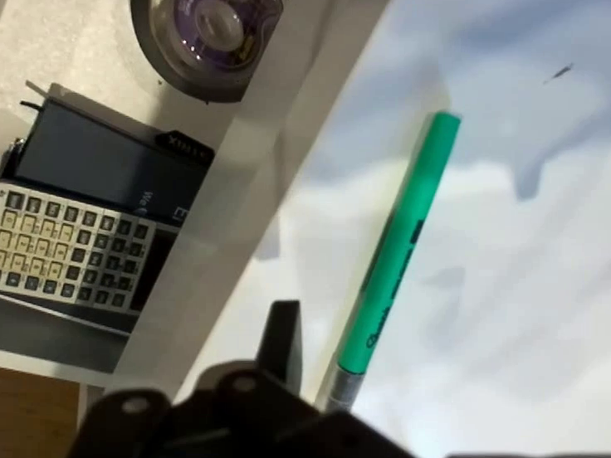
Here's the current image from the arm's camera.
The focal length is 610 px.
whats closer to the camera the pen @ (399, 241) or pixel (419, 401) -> the pen @ (399, 241)
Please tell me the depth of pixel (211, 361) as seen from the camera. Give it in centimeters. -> 20.4 centimeters
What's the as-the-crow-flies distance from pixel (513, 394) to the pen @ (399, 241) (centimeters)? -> 10.6 centimeters
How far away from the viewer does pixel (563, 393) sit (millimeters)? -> 260 millimeters
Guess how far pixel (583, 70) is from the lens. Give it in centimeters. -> 19.6 centimeters
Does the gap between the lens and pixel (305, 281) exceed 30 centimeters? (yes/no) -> no
